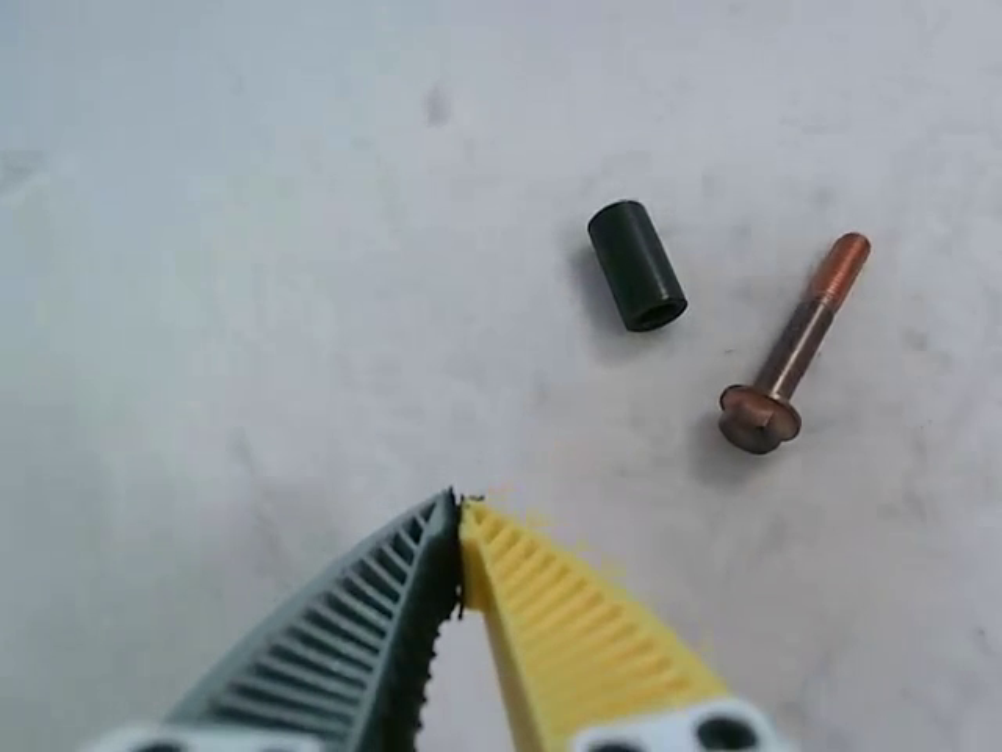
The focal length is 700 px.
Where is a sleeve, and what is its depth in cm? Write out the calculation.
Location: (636, 267)
Edges: (611, 204), (660, 326)
Apparent span = √((660 − 611)² + (326 − 204)²) = 131 px
Physical span ≈ 3.8 cm
Distance from the camera = focal length × physical span ÷ apparent span = 700 × 3.8 ÷ 131 = 20.3 cm
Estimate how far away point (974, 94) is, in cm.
23.4
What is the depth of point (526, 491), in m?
0.19
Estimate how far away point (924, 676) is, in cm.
16.2
